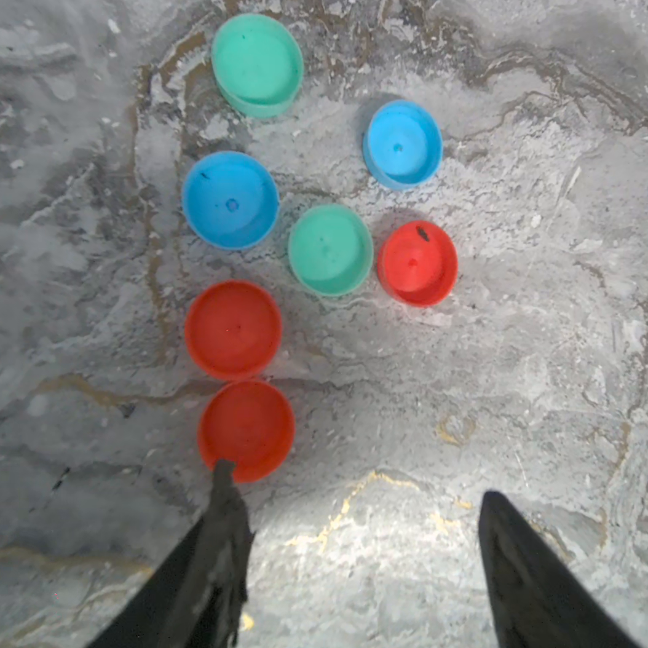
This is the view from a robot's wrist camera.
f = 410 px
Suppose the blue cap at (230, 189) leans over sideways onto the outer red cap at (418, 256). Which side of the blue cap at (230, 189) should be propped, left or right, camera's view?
Right
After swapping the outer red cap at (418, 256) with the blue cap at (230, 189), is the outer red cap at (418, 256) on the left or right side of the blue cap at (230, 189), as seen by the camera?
Left
